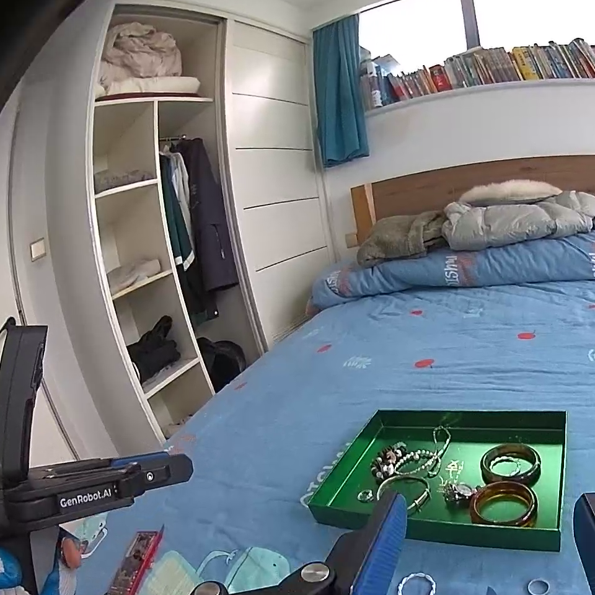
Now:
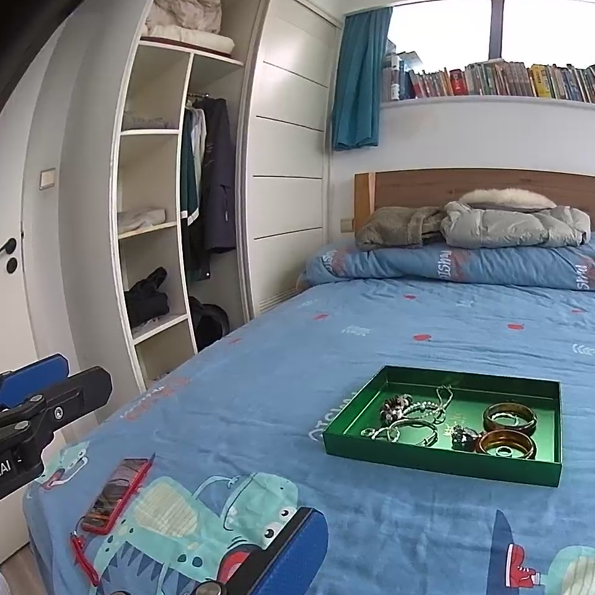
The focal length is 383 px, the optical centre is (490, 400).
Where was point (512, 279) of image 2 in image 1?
[523, 277]
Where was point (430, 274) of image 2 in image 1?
[438, 282]
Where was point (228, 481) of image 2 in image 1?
[226, 557]
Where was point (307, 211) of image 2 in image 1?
[308, 232]
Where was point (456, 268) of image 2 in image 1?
[464, 273]
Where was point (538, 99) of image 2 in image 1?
[526, 82]
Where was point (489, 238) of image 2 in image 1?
[494, 237]
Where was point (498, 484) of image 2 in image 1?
[492, 552]
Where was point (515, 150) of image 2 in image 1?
[511, 138]
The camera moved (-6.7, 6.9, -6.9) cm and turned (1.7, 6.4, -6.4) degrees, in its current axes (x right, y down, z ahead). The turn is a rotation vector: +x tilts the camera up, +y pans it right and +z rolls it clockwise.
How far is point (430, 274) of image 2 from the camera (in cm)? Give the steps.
Match in image 1: (438, 282)
Lens distortion: too large to triangulate
Depth ≈ 146.4 cm
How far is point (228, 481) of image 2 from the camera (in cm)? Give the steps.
Match in image 1: (226, 557)
Lens distortion: too large to triangulate
Depth ≈ 40.3 cm
